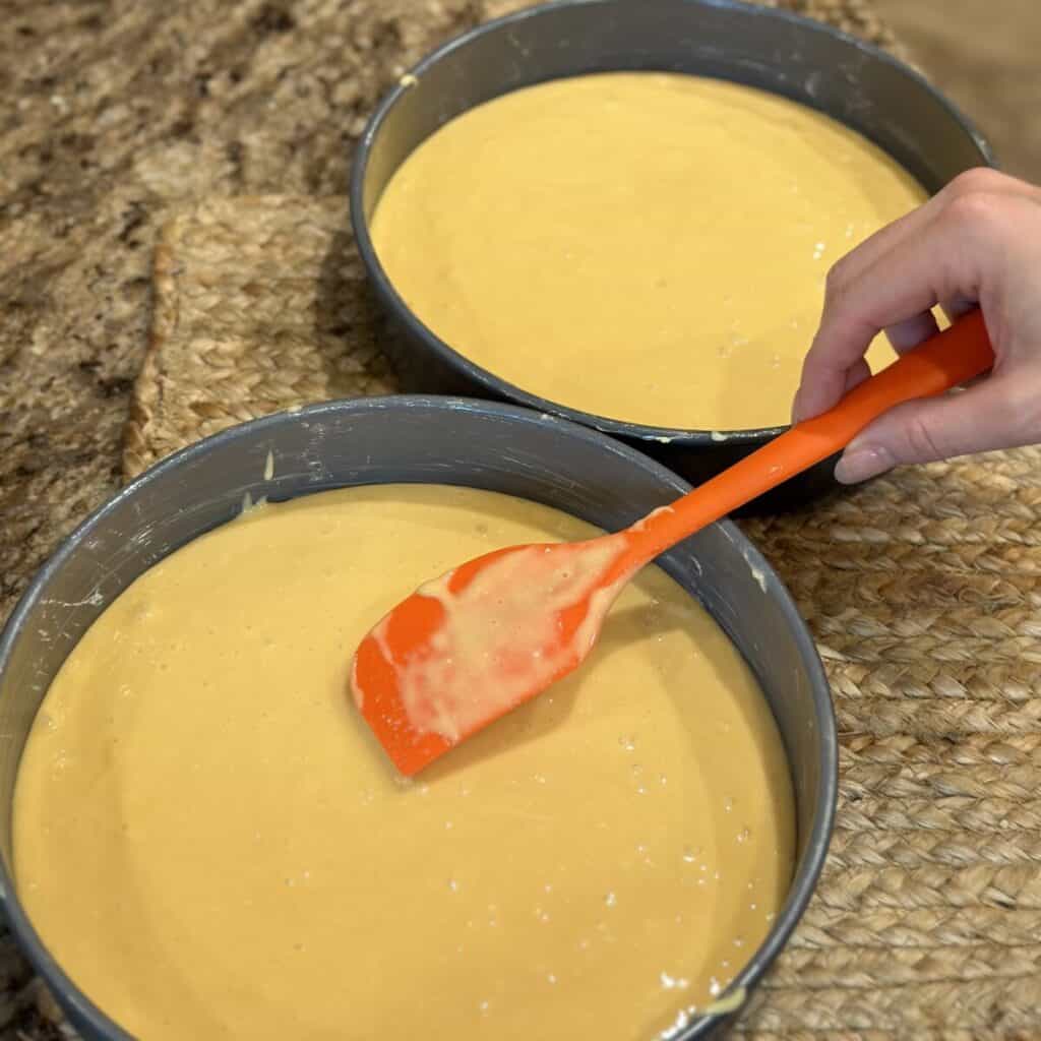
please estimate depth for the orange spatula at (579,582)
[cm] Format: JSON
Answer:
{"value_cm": 64.8}
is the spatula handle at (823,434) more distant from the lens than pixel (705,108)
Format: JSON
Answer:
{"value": false}
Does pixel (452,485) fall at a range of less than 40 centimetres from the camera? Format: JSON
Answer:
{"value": false}
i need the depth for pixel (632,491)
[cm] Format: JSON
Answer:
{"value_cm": 67.6}
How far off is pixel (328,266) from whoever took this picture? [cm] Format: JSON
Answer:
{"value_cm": 79.8}
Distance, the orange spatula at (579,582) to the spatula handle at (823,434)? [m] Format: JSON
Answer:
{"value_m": 0.095}
